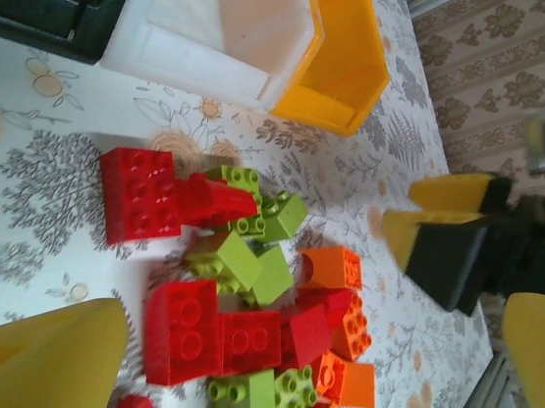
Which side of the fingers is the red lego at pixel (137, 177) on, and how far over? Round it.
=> left: 9 cm
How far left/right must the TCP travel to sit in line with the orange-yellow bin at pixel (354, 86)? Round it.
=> right: 4 cm
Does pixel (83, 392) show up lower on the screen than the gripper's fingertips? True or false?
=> true
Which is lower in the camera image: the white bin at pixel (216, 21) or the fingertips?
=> the fingertips
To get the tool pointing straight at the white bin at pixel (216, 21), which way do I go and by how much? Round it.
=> left: 7 cm, then up: 5 cm
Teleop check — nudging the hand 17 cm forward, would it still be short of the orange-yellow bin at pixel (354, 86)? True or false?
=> true
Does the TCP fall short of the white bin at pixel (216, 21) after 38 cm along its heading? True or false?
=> false
